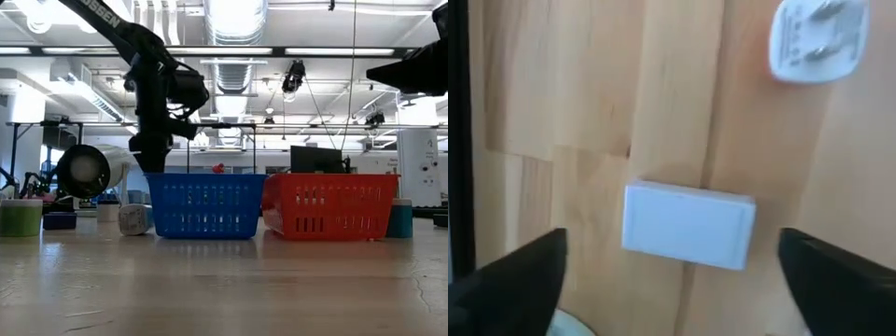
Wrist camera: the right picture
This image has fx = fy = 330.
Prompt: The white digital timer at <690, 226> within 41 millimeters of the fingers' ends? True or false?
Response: false

